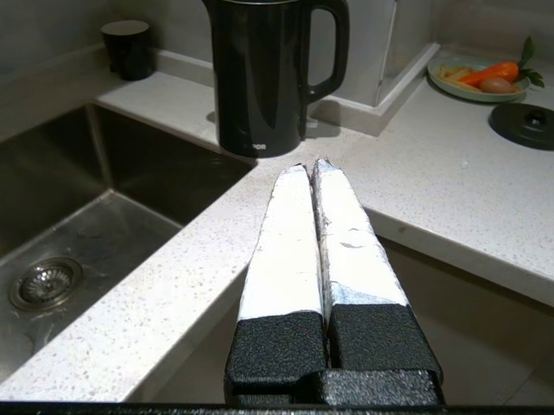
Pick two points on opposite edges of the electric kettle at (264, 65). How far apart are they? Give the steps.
Actual span ~ 18.6 cm
Opposite edges: (213, 72), (348, 54)
Apparent span = sqrt((348 - 213)**2 + (72 - 54)**2) = 136 px
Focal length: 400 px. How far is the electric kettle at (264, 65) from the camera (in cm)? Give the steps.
Depth = focal length * actual span / apparent span = 400 * 18.6 / 136 = 54.7 cm
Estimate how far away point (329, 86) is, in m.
0.580
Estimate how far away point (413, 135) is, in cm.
66.3
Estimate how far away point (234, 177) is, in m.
0.625
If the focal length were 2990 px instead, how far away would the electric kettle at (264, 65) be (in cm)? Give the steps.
Depth = focal length * actual span / apparent span = 2990 * 18.6 / 136 = 408.9 cm
